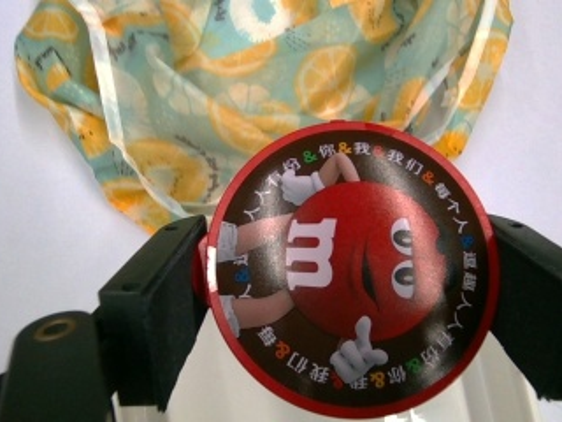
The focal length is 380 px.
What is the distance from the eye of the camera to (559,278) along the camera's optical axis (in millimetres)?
64

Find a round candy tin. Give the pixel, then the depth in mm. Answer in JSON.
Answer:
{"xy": [348, 268], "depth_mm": 81}

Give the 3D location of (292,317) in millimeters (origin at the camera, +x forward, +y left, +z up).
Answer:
(81, -3, -23)

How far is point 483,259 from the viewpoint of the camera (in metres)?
0.081

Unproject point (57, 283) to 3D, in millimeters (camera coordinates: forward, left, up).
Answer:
(211, 119, -39)

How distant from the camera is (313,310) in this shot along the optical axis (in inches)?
3.19

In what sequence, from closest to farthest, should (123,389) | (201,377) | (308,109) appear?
(123,389) < (201,377) < (308,109)

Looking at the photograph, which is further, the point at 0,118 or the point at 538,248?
the point at 0,118

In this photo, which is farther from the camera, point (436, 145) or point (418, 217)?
point (436, 145)

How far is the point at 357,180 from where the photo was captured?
8.2cm

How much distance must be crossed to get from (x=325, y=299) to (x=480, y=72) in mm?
208

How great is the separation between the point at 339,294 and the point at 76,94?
0.175 m

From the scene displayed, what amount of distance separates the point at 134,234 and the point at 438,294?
183mm

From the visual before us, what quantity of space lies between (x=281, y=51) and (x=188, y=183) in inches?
4.29

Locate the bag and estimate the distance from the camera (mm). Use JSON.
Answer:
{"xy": [269, 80], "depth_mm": 242}

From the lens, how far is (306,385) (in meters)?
0.078

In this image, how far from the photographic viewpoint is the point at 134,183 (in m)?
0.208

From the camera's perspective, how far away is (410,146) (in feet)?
0.269

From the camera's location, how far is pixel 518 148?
26.5cm
